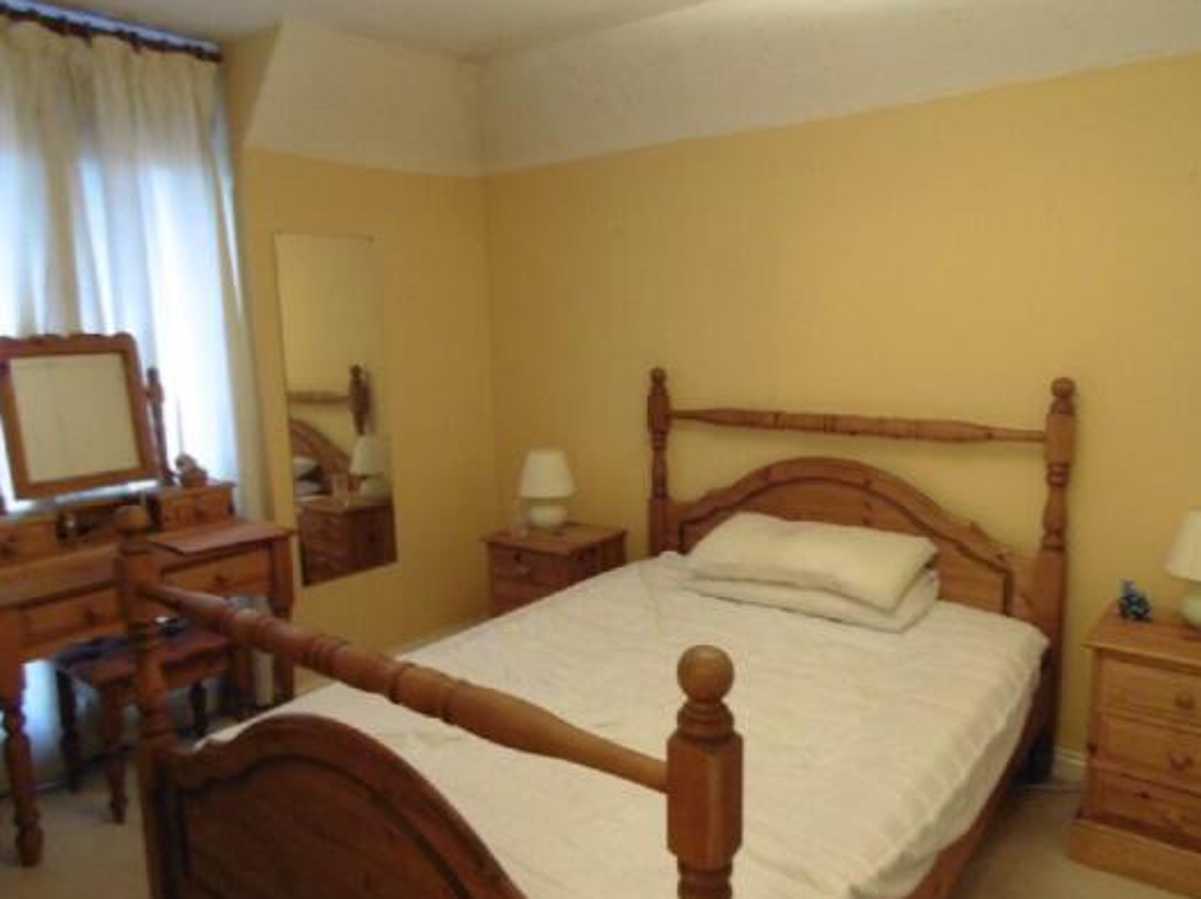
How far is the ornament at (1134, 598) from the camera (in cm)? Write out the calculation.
Edge pixels: (1133, 581), (1133, 621)
True span ≈ 11.2 cm
Apparent span = 621 − 581 = 40 px
Focal length ≈ 850 px
Depth = focal length × true span ÷ apparent span = 850 × 11.2 ÷ 40 = 238.0 cm
